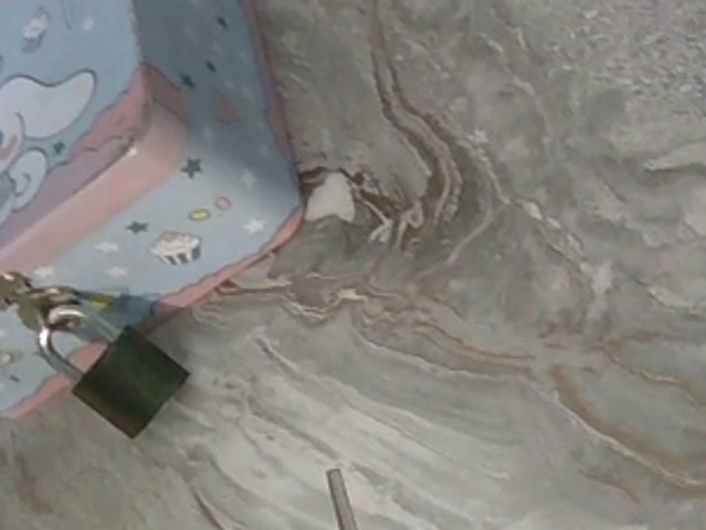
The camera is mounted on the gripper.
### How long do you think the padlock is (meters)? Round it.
Somewhere around 0.05 m.

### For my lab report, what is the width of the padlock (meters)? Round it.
0.03 m

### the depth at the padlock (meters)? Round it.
Maybe 0.31 m.

